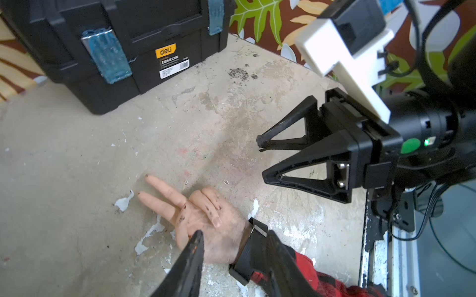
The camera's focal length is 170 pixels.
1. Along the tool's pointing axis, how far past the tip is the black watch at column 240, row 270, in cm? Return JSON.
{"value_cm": 5.5}
